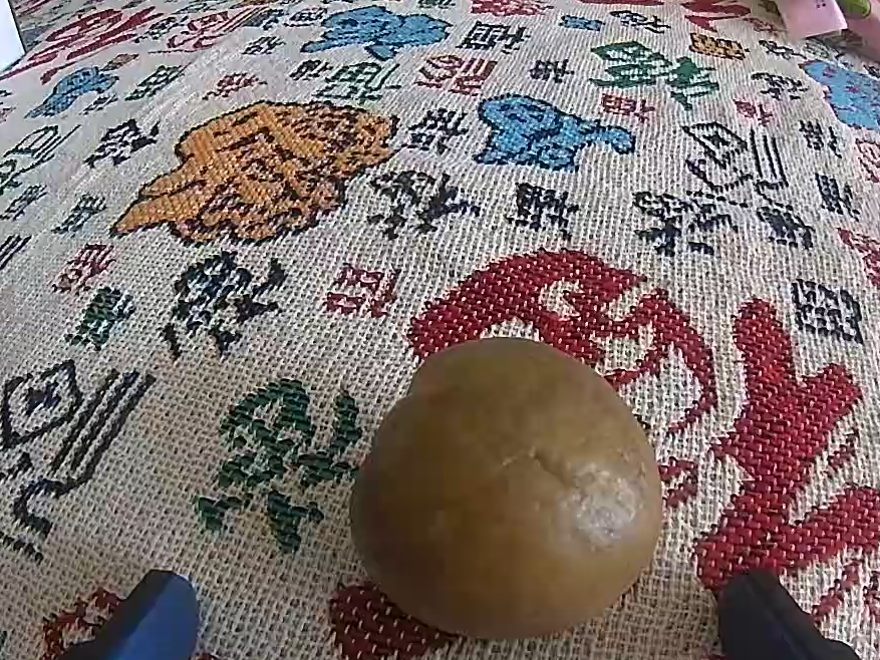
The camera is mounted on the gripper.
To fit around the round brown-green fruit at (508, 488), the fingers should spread 46 millimeters.
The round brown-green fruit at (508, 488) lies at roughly 80 millimeters from the camera.
